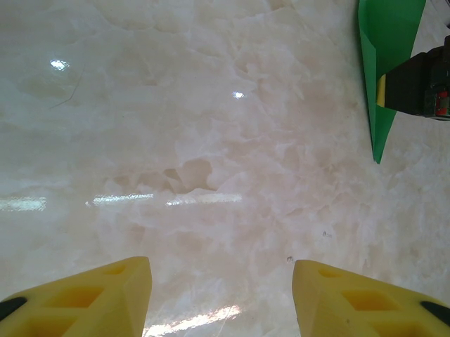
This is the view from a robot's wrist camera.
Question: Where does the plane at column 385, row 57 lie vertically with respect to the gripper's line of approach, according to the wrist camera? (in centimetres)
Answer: 5.2 cm up.

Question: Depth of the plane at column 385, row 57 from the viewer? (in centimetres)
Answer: About 30.4 cm.

